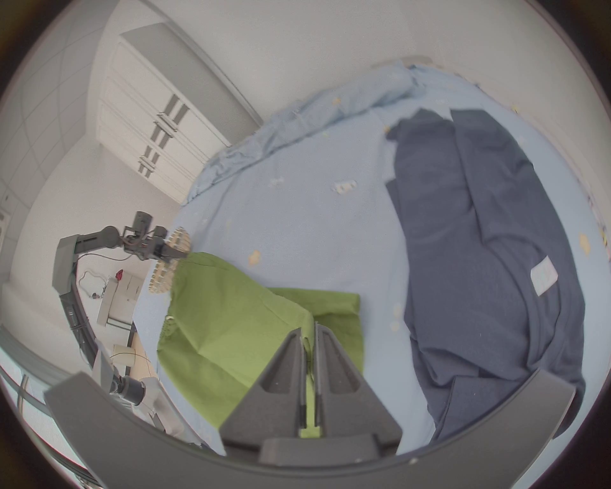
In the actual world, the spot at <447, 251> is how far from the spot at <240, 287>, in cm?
about 31.3 centimetres
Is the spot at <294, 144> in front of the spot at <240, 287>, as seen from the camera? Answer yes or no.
no
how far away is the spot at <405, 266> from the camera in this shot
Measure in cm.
about 18.7 centimetres
